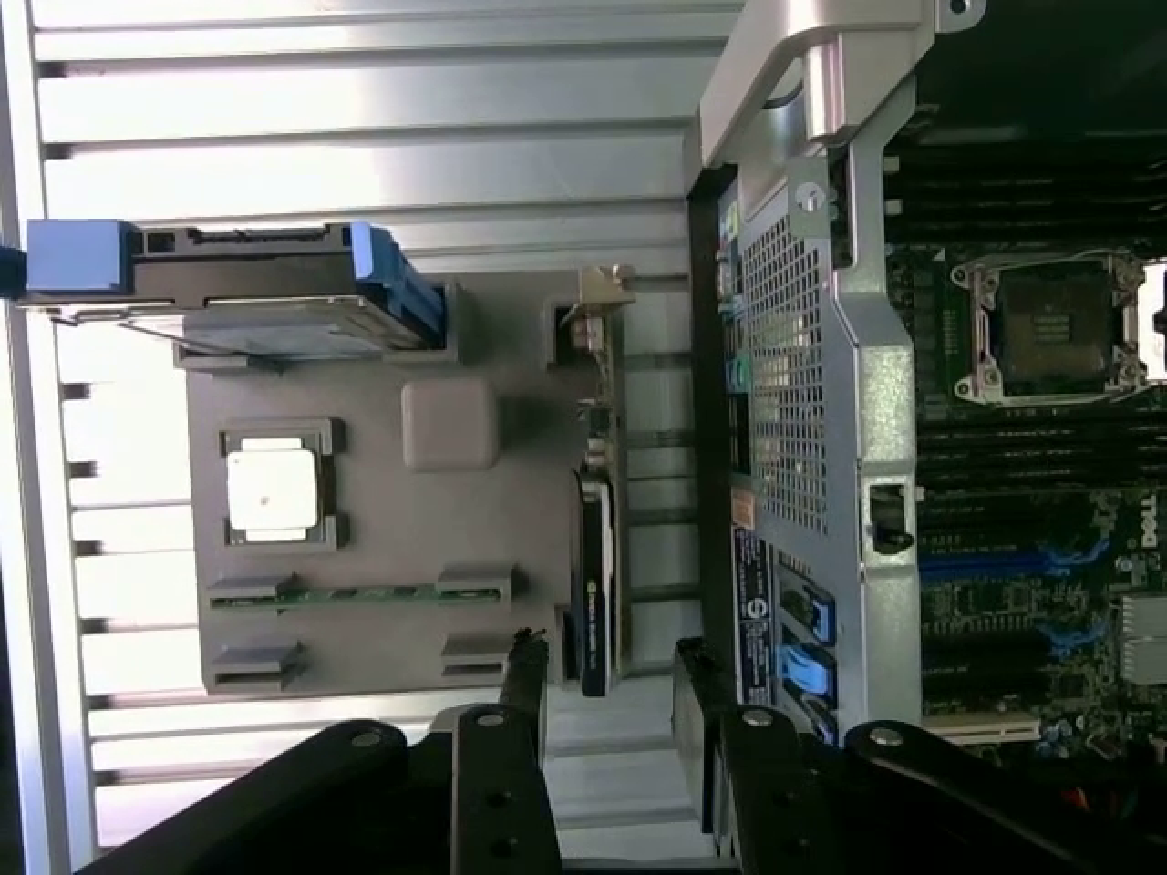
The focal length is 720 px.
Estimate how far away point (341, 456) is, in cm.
35.8
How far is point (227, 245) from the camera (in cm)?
20.8
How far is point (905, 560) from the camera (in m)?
0.203
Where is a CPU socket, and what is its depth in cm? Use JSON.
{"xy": [1054, 318], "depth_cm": 35.2}
